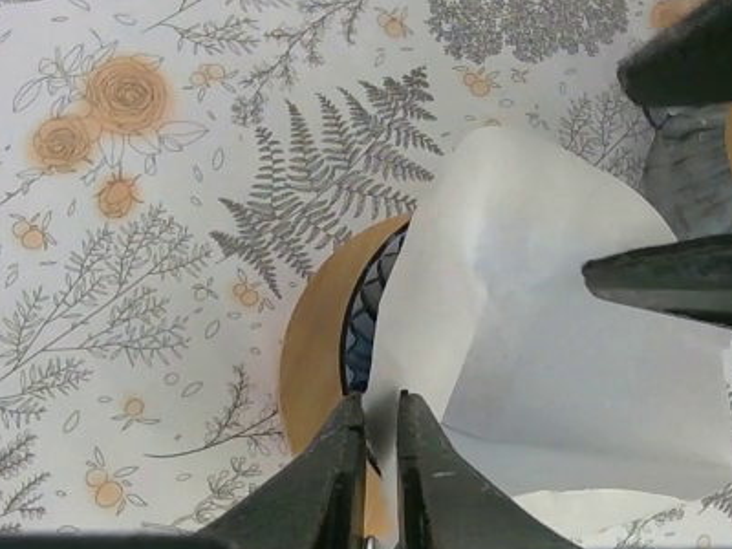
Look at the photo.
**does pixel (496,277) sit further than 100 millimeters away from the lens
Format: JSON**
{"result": true}

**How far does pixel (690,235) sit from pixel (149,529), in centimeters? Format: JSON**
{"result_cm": 33.3}

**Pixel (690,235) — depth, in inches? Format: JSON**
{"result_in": 16.1}

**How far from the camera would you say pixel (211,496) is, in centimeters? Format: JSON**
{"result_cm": 34.8}

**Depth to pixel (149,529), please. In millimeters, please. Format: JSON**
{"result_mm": 340}

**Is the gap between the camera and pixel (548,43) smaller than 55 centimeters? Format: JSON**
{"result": true}

